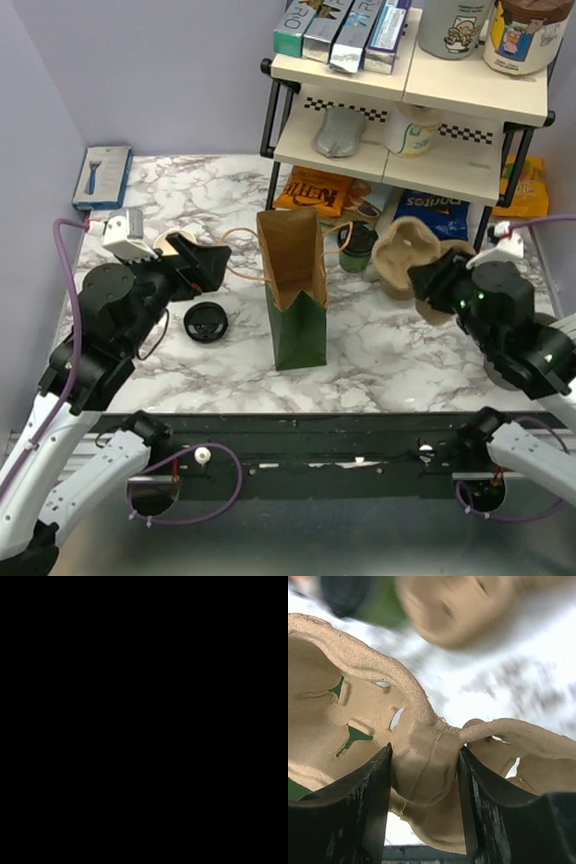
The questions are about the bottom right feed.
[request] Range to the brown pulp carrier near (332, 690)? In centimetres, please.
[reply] Around 16.1 centimetres.
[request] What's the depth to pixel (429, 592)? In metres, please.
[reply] Around 0.263 metres.
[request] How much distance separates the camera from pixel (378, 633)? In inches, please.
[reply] Around 14.9 inches.
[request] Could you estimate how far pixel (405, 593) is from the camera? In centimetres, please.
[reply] Around 24.8 centimetres.
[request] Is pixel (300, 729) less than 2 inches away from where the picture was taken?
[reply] No.
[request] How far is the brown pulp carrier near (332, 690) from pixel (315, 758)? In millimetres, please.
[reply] Around 46 millimetres.
